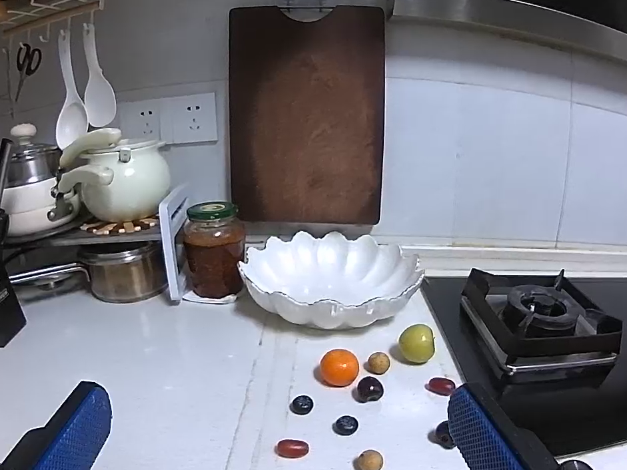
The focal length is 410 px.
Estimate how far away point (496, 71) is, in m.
0.621
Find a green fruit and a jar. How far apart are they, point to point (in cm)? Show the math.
Green fruit: at (416, 343), depth ≈ 47.4 cm
Jar: at (214, 249), depth ≈ 63.4 cm
Gap in the image plane ≈ 29.3 cm
Depth gap = 63.4 - 47.4 = 16.0 cm
Total distance = √(gap in the image plane² + depth gap²) = √(29.3² + 16.0²) = 33.4 cm
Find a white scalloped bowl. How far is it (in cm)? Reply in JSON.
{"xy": [329, 279], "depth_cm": 71.8}
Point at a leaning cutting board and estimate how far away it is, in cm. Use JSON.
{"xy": [306, 116], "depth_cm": 66.8}
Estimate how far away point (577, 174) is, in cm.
67.0
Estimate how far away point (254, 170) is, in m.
0.713
